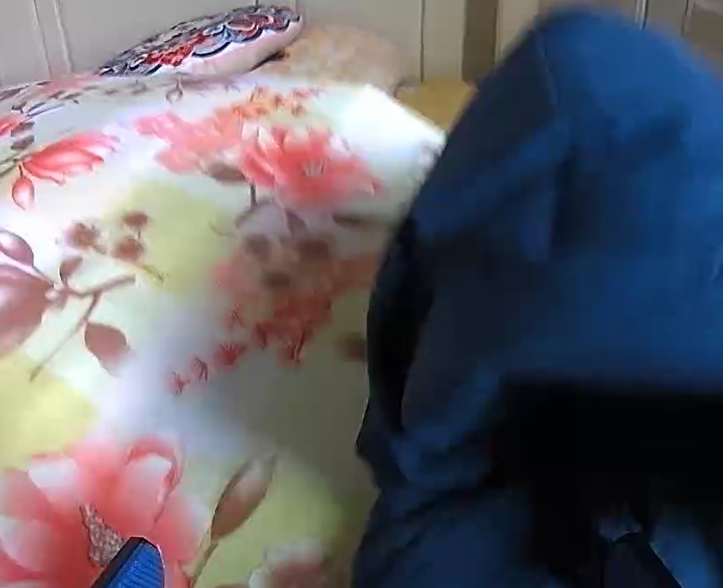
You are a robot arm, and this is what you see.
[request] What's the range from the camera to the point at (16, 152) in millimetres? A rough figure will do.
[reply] Approximately 261 mm
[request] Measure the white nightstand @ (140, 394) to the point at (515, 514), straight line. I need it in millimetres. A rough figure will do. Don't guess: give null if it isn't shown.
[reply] null
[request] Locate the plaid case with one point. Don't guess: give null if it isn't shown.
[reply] null
